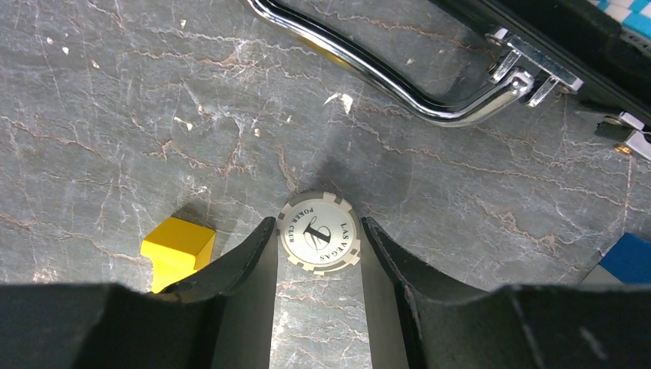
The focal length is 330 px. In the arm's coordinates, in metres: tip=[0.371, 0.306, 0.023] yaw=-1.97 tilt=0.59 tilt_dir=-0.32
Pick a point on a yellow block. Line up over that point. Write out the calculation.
Yellow block: at (177, 245)
Spot straight below the gripper: (321, 223)
Gap right in the image ≈ -0.065 m
Gap up in the image ≈ -0.009 m
Image right, in the arm's axes = (cos(yaw), sin(yaw)) = (cos(-1.97), sin(-1.97)) = (-0.389, -0.921)
Image up, in the arm's axes = (-sin(yaw), cos(yaw)) = (0.921, -0.389)
Move = gap right × image right + gap up × image up = -0.065 × (-0.389, -0.921) + (-0.009) × (0.921, -0.389) = (0.017, 0.063) m
Target = tip + move = (0.371, 0.306) + (0.017, 0.063) = (0.388, 0.369) m
Length of the move = √(0.017² + 0.063²) = 0.065 m
Lined up before moving (within 0.02 m)? 0.065 ≥ 0.02, so no
